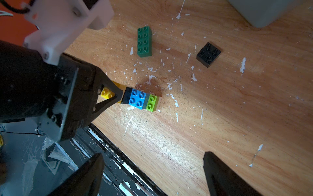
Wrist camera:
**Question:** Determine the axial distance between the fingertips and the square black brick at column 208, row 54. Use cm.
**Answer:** around 16.5 centimetres

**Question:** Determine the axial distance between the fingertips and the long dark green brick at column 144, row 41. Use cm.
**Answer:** around 23.0 centimetres

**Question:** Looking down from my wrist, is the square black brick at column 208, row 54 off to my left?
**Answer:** no

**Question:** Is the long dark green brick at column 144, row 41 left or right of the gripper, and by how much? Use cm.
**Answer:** left by 2.4 centimetres

